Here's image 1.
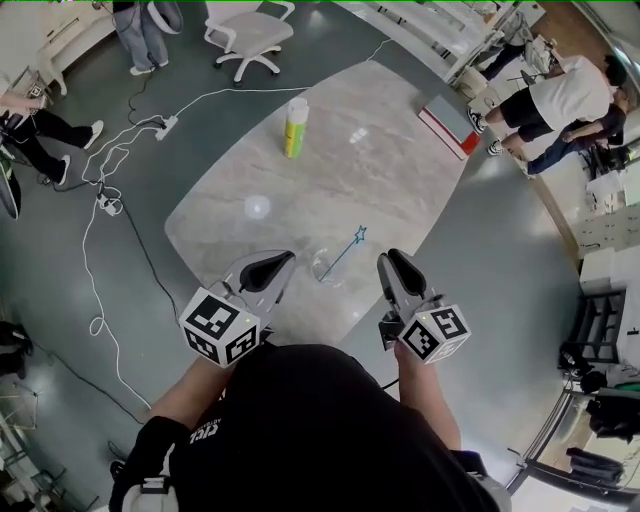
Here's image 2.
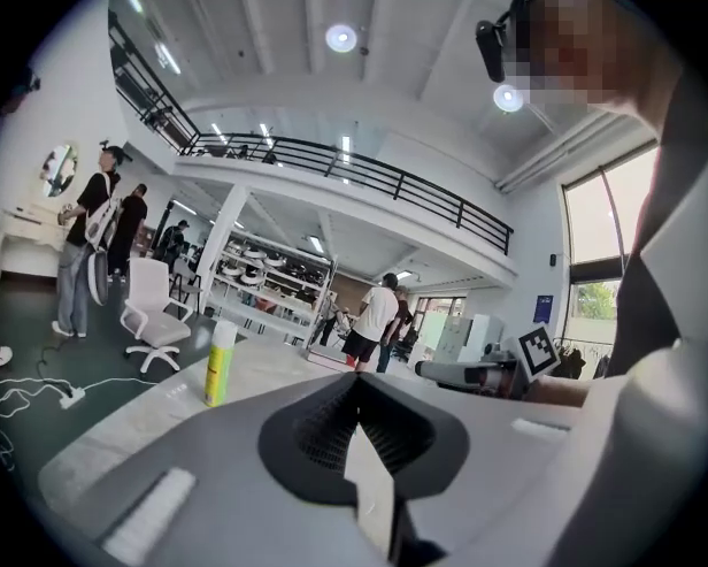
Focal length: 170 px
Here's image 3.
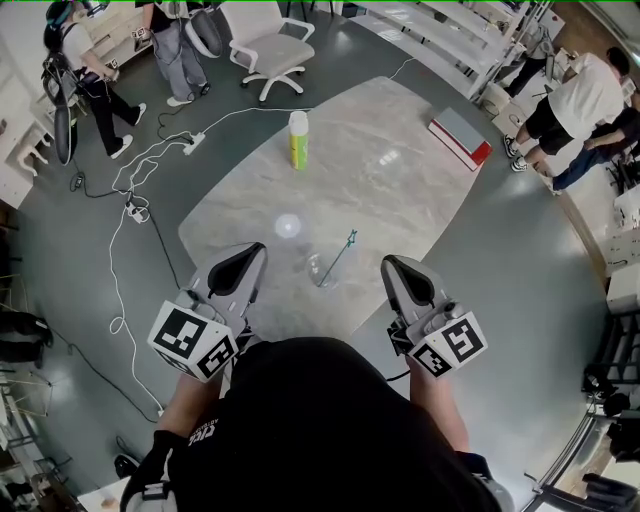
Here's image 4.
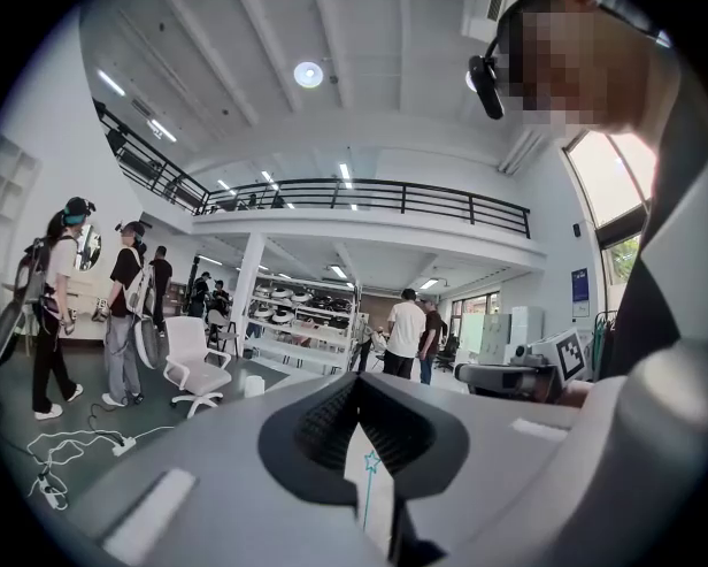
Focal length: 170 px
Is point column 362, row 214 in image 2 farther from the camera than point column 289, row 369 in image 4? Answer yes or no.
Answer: no
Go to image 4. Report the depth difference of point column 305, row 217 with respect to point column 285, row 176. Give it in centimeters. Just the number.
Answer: -297
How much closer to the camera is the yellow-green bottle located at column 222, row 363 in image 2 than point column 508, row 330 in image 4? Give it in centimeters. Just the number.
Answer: 210
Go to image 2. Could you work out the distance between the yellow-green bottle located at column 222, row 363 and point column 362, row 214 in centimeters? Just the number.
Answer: 257
